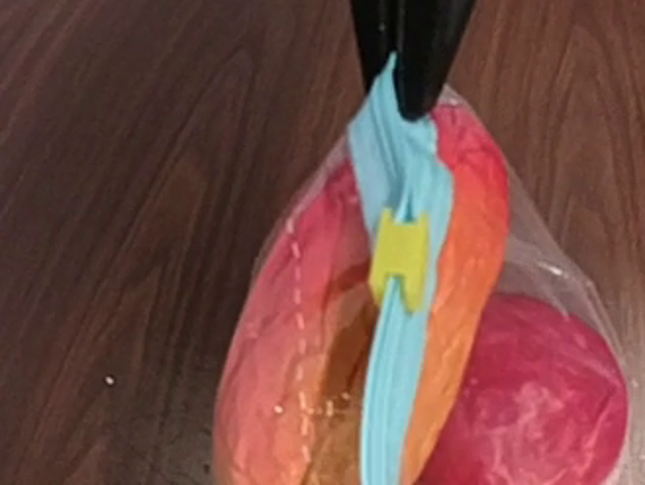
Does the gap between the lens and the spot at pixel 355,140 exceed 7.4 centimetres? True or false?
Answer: true
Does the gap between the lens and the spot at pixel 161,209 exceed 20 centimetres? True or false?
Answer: true
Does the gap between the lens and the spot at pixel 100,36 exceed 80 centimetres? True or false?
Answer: false
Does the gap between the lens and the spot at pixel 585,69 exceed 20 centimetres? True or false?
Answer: true
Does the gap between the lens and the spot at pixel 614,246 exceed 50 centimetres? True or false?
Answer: false
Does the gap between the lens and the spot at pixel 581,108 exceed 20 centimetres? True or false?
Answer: true
